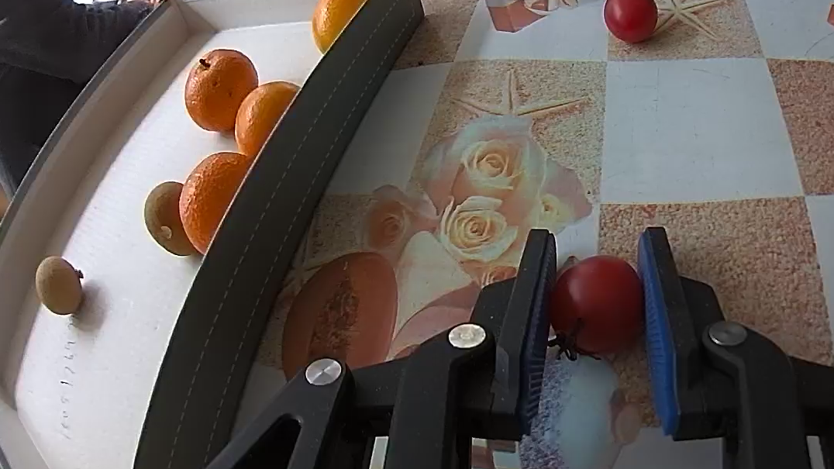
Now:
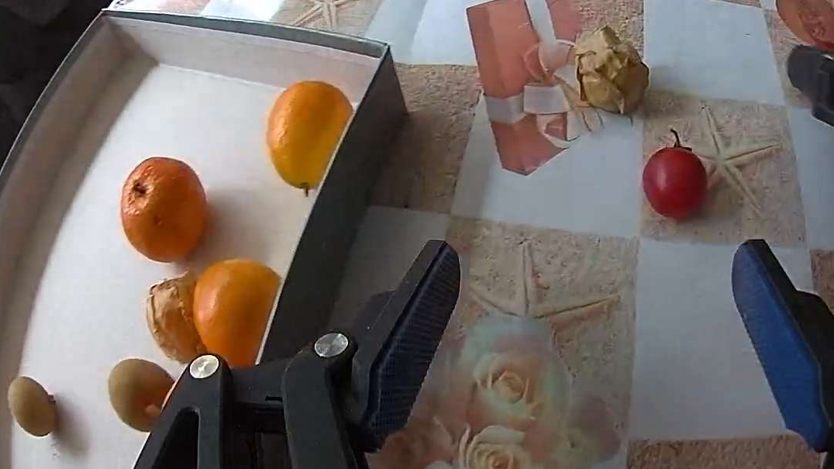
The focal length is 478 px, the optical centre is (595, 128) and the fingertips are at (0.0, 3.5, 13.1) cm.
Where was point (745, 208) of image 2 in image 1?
[700, 36]
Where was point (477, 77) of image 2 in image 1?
out of view
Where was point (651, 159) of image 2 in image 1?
[608, 0]
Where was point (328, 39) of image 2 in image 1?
out of view
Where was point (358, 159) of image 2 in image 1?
[377, 29]
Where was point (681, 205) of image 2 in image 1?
[634, 26]
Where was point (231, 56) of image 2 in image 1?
[282, 2]
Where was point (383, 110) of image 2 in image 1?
out of view
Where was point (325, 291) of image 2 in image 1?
[346, 115]
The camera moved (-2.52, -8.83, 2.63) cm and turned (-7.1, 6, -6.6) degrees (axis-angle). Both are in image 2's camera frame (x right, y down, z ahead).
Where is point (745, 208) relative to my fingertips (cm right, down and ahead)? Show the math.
Match in image 1: (700, 36)
Lens distortion: small
Without the rotation = (700, 36) rotated by (7.1, -6, 6.6) degrees = (664, -15)
Disparity in y = -15 − 208 = -223 px
Pixels from centre = -15 − 128 = -143 px
Depth = (focal length × move down − pixels from centre × move ahead) ÷ disparity = (478 × (-8.83) − (-143) × 2.63) ÷ (-223) = (-4220.74 − (-376.09)) ÷ (-223) = -3844.65 ÷ (-223) = 17.2 cm
Right of the camera ≈ 5.6 cm
Down from the camera ≈ 3.0 cm
From the fingertips = (right, down, depth) − fingertips = (5.6, 3.0, 17.2) − (0.0, 3.5, 13.1) = (5.6, -0.5, 4.1) cm
Would the fingertips close on that exact spot? no
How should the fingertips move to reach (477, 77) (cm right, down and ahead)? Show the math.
Match in image 1: out of view, so can't triangulate
Depth by eye ≈ 19.2 cm
Right of the camera = (x − centre x) × depth ÷ focal length = (477 − 595) × 19.2 ÷ 478 = -4.7 cm
Down from the camera = (y − centre y) × depth ÷ focal length = (77 − 128) × 19.2 ÷ 478 = -2.0 cm
From the fingertips = (right, down, depth) − fingertips = (-4.7, -2.0, 19.2) − (0.0, 3.5, 13.1) = (-4.7, -5.5, 6.1) cm
Would the fingertips close on that exact spot? no
